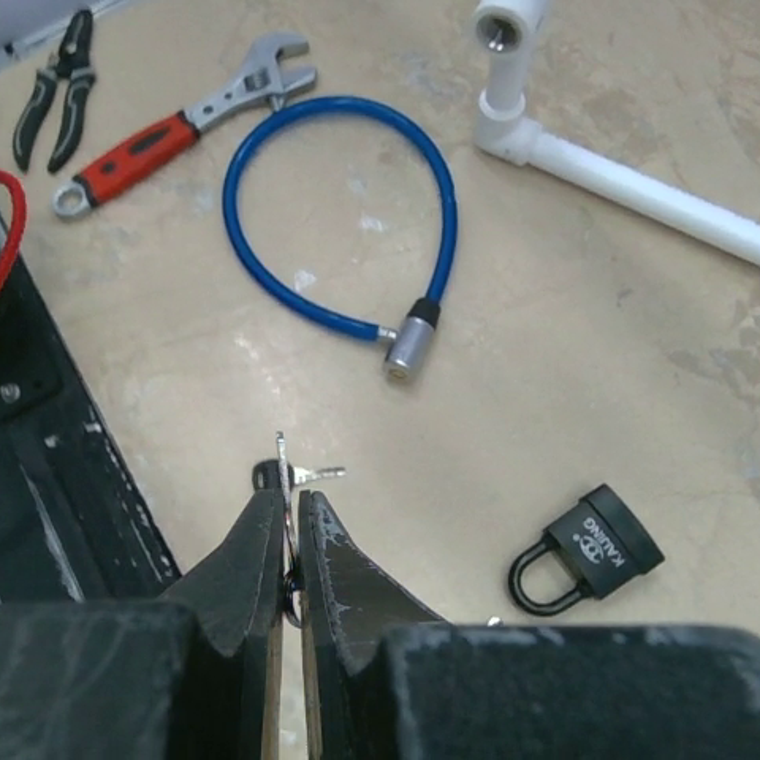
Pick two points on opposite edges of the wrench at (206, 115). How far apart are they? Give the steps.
Actual span ≈ 25.7 cm
Edges: (60, 216), (308, 46)
Apparent span = √((308 − 60)² + (216 − 46)²) = 301 px
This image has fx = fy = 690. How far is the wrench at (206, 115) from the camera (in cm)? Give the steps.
Depth = focal length × actual span / apparent span = 690 × 25.7 / 301 = 58.9 cm
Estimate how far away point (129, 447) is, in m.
0.489
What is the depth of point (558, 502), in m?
0.450
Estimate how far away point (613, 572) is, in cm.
41.0
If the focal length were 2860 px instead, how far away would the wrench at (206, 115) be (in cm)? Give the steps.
Depth = focal length × actual span / apparent span = 2860 × 25.7 / 301 = 244.2 cm
